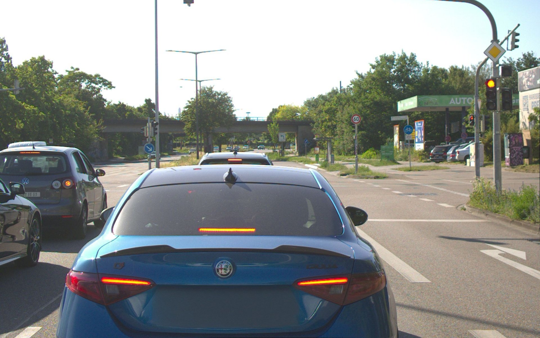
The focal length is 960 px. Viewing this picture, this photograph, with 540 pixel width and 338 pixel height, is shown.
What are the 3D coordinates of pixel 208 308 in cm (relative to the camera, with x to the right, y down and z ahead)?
(-29, 69, 465)

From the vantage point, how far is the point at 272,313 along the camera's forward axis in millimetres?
4641

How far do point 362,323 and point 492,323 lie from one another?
4.42 m

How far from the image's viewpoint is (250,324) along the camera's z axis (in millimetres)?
4572

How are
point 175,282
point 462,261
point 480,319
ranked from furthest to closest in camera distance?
point 462,261 > point 480,319 > point 175,282

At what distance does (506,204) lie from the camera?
930 inches

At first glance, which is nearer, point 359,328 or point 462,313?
point 359,328

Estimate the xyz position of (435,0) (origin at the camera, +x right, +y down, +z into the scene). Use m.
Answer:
(4.29, -4.20, 24.67)

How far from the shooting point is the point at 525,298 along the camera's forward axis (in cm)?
1032

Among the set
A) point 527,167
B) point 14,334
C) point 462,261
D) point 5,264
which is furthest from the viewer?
point 527,167

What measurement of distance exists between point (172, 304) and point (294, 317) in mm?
622

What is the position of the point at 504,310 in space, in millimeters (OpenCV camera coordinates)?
(2323, 1415, 9485)

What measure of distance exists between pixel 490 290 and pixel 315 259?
6629 millimetres

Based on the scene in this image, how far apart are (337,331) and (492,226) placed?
15891 millimetres

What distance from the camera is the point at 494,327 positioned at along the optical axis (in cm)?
846

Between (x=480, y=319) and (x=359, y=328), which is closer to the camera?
(x=359, y=328)

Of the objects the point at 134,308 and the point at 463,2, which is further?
the point at 463,2

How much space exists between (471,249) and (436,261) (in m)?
1.90

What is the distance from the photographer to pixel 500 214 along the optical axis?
71.4 ft

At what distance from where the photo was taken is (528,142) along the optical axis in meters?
55.5

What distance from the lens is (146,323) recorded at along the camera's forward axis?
15.2 ft

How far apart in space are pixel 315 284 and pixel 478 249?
11143 millimetres

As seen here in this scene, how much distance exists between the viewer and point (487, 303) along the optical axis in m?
9.80
